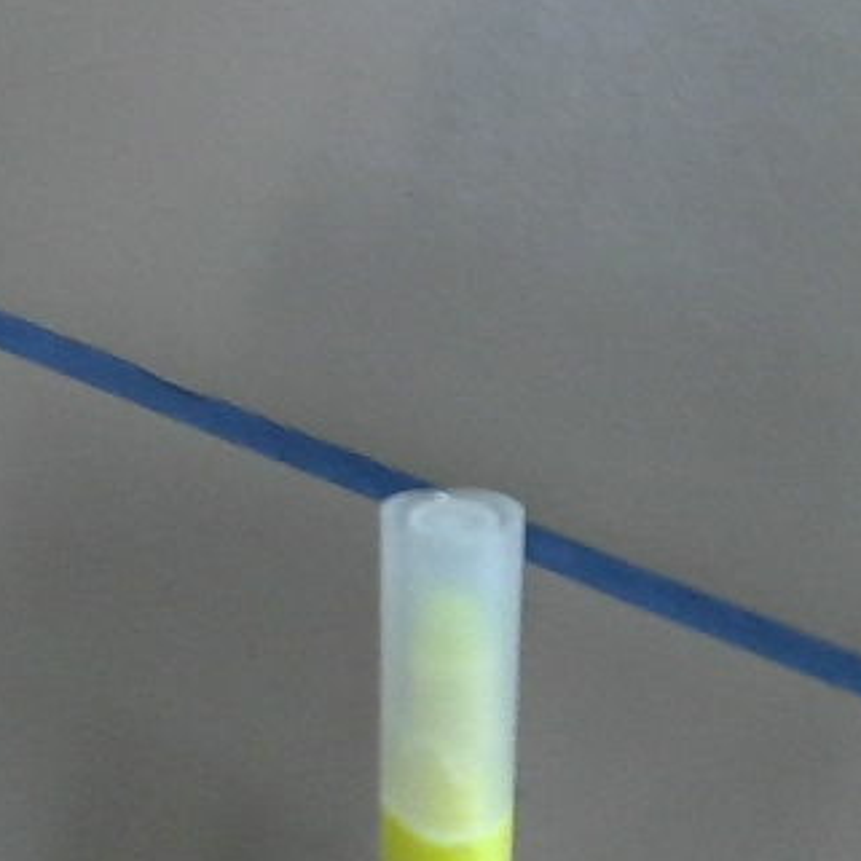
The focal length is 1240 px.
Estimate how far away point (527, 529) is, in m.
0.329
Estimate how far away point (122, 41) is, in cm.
35.0
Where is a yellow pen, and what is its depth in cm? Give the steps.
Position in the image: (449, 765)
Edges: (379, 732), (516, 732)
Size in the image = 516 - 379 = 137 px
Physical size ≈ 1.6 cm
Distance = focal length × physical size / size in the image = 1240 × 1.6 / 137 = 14.5 cm
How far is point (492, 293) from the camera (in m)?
0.337
